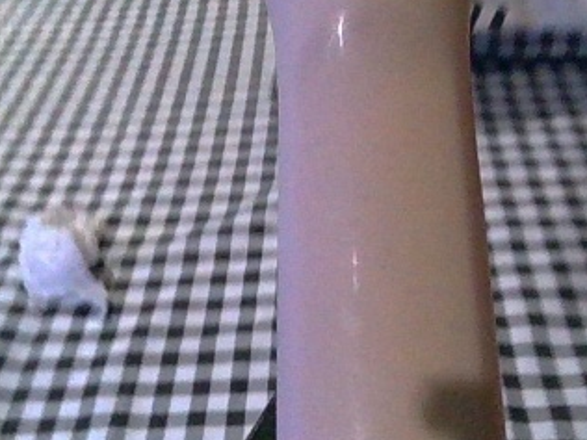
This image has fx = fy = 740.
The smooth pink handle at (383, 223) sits 7.9 cm from the camera.
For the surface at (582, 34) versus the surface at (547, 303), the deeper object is the surface at (582, 34).
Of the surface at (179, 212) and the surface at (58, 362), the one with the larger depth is the surface at (179, 212).
